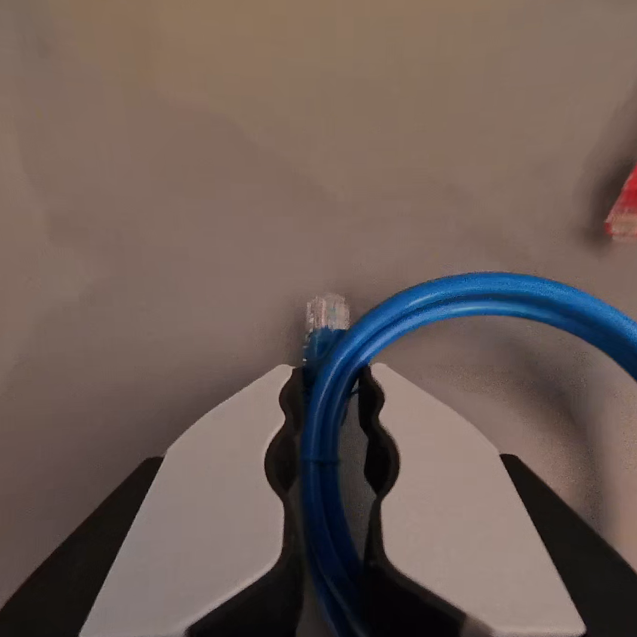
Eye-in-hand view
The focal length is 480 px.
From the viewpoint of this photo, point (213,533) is 7.4 cm away.
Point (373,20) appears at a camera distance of 21.4 cm.
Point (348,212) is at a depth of 18.2 cm.
